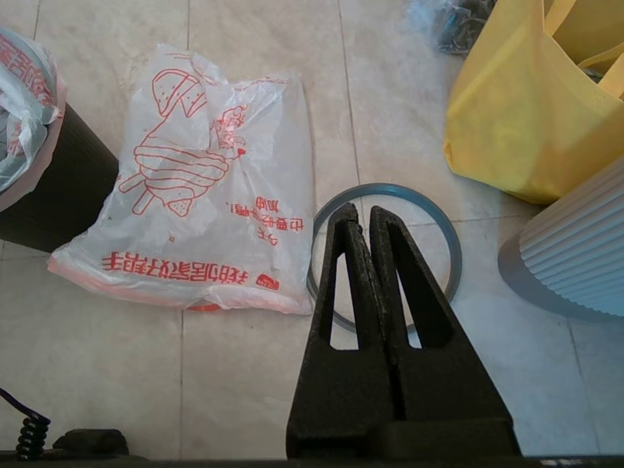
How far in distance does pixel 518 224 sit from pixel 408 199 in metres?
0.196

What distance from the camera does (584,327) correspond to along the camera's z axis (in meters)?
0.647

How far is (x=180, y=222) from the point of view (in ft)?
2.025

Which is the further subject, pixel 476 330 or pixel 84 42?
pixel 84 42

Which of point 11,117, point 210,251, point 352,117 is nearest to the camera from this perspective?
point 11,117

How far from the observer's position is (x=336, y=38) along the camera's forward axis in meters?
0.823

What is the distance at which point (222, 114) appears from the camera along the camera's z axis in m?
0.696

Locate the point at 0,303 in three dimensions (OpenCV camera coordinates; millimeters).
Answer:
(-504, 113, 691)

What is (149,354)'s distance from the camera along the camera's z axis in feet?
2.163

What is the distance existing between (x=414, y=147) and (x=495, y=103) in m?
0.176

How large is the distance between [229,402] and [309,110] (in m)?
0.519

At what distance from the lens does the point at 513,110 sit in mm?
573

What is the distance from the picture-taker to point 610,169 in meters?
0.406

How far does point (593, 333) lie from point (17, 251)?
3.138ft

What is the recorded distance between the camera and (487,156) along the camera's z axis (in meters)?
0.636

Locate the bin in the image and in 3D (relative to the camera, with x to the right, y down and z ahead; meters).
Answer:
(57, 201), at (-0.333, -0.042, 0.557)

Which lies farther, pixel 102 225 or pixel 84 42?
pixel 84 42

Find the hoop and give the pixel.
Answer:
(452, 247)

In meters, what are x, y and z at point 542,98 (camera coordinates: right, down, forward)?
(0.278, -0.164, 0.486)
